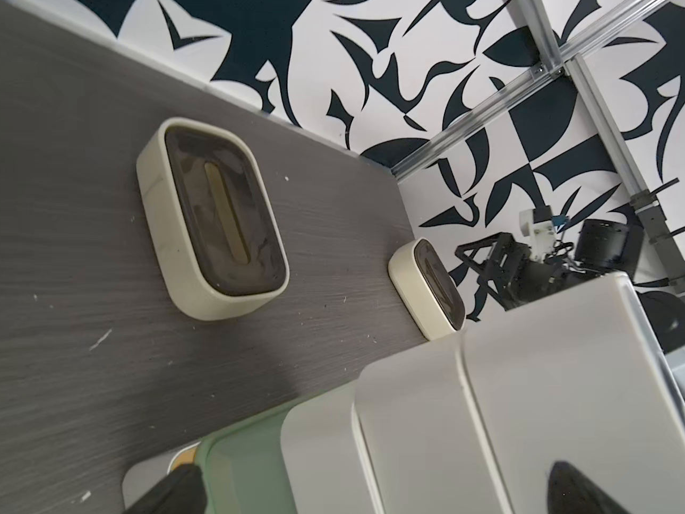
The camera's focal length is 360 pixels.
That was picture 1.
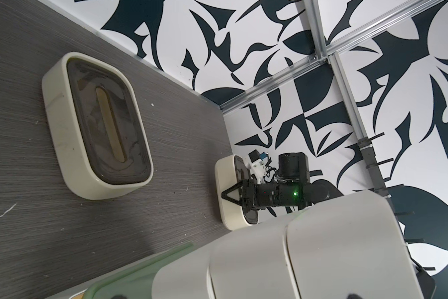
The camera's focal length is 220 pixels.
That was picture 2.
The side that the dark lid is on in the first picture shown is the left.
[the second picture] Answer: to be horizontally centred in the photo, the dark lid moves right.
